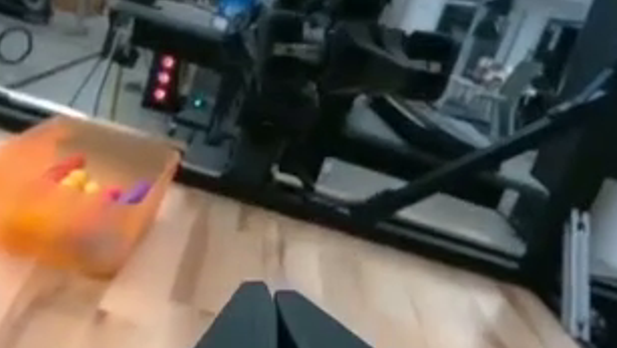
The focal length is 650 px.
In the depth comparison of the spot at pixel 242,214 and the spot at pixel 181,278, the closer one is the spot at pixel 181,278.
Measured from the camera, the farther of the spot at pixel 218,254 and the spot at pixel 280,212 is the spot at pixel 280,212.
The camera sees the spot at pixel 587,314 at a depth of 58 centimetres.
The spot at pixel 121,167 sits 49 centimetres from the camera.
